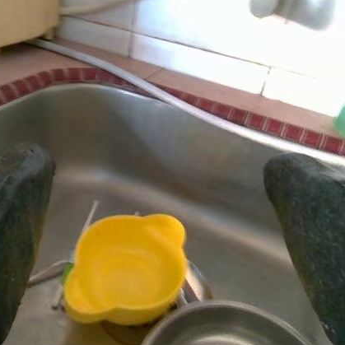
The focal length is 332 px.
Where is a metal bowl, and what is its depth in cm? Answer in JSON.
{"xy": [226, 329], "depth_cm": 29.3}
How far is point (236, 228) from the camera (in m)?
0.39
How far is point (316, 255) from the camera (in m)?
0.07
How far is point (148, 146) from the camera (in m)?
0.41
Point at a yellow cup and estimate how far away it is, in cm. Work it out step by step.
Position in the image: (124, 276)
Endpoints: (67, 271), (187, 268)
Apparent size = sqrt((187 - 67)^2 + (271 - 268)^2) = 120 px
Physical size ≈ 11.0 cm
Depth = focal length * physical size / apparent size = 332 * 11.0 / 120 = 30.4 cm
